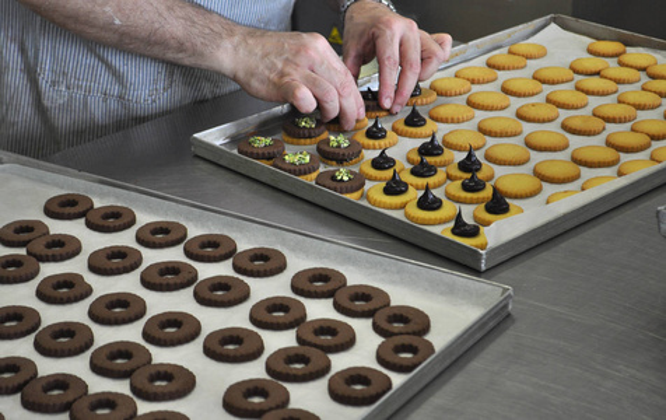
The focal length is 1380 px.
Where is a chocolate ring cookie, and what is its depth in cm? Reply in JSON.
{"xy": [53, 392], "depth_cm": 112.8}
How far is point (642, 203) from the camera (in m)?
1.390
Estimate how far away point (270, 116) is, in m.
1.584
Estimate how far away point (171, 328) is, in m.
1.205
